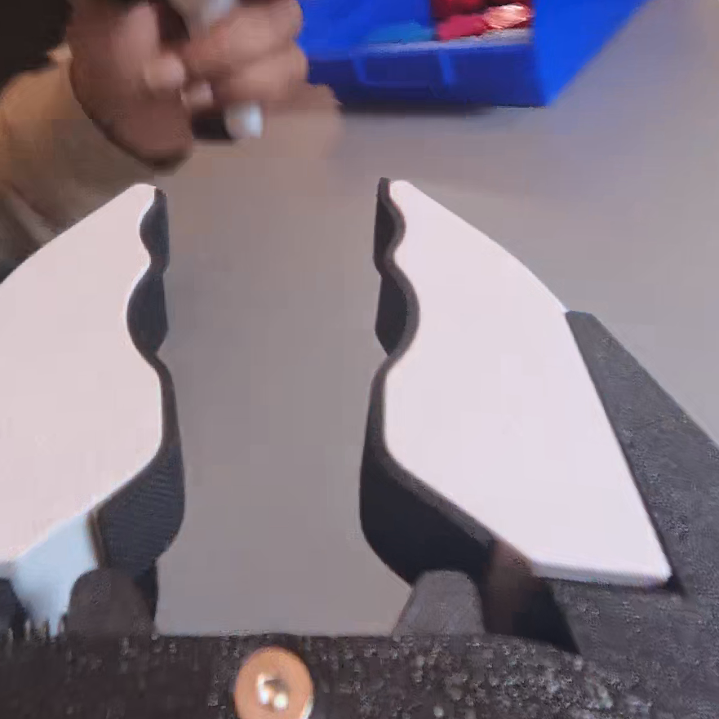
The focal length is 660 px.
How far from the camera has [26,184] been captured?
1.059ft

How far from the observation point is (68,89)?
0.929ft

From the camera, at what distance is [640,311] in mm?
281

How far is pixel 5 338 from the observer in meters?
0.084

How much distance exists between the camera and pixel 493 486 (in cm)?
7.6

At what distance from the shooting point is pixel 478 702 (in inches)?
2.23

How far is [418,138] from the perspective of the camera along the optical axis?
439 mm

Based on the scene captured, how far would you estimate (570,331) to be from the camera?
9.5 centimetres

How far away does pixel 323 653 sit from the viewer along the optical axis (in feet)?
0.189
